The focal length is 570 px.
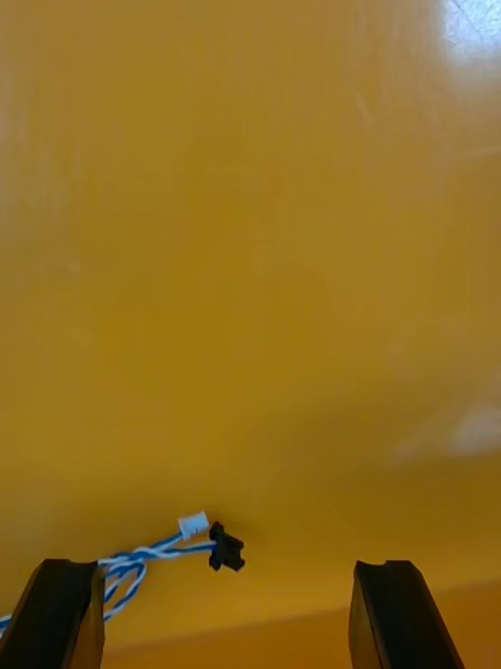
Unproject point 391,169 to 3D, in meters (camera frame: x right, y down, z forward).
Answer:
(0.036, -0.043, 0.145)

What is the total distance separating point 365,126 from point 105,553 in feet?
0.472

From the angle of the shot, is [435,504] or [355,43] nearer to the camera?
[355,43]

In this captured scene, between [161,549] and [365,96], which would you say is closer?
[365,96]

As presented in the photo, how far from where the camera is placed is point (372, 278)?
153mm

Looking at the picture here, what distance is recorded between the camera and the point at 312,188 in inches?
5.71

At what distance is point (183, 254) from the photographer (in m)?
0.148

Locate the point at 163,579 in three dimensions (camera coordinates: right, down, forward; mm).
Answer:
(-27, 76, 178)

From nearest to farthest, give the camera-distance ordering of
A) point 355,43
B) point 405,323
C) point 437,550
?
point 355,43 < point 405,323 < point 437,550

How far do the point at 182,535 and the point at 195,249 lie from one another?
8.4 centimetres

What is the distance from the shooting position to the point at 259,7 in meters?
0.131

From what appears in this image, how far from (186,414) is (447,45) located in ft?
0.387

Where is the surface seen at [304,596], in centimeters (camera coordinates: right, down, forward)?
(1.7, 8.2, 18.3)

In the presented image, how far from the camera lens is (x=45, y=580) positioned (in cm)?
9.5

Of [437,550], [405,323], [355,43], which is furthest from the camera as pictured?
[437,550]

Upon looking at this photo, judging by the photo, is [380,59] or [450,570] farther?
[450,570]

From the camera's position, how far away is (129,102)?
0.136 meters

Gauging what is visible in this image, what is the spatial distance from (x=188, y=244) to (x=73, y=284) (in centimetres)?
3.3

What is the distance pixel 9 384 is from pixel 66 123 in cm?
7.3

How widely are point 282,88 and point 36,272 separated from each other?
79 millimetres

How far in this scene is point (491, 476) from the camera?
174 mm

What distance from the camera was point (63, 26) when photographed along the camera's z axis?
0.129m

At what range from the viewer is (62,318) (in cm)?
15.1
